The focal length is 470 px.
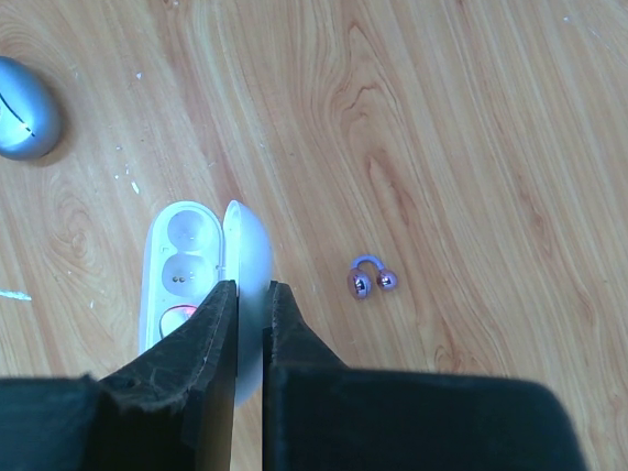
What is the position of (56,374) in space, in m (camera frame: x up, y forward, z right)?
(-0.089, 0.283, -0.163)

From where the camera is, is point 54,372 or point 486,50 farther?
point 486,50

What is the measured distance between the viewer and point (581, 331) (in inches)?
12.24

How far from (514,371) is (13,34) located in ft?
1.253

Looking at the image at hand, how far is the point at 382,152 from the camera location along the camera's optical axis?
0.301 meters

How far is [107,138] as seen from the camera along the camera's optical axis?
11.27 inches

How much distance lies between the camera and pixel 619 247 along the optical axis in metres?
0.313

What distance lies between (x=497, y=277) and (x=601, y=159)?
98 millimetres

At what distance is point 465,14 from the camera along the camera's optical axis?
306 mm

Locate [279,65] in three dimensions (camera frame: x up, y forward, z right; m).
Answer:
(0.107, 0.296, -0.022)

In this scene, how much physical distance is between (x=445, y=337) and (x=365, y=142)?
131mm

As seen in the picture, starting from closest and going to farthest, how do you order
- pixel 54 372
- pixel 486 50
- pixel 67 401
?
pixel 67 401, pixel 54 372, pixel 486 50

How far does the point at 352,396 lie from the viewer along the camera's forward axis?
0.108 ft

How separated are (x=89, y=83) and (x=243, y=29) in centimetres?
10.3

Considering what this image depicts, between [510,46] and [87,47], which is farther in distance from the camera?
[510,46]

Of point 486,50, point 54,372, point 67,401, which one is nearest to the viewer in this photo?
point 67,401

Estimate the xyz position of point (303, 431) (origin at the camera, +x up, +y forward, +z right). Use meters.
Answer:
(-0.013, 0.031, -0.001)

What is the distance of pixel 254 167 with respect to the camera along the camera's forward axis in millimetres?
294

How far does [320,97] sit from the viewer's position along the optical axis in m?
0.298

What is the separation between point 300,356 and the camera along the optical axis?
0.085 metres

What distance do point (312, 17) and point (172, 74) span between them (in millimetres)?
96

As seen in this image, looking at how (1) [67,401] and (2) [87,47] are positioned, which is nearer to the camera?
(1) [67,401]

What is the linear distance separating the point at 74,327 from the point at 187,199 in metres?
0.109
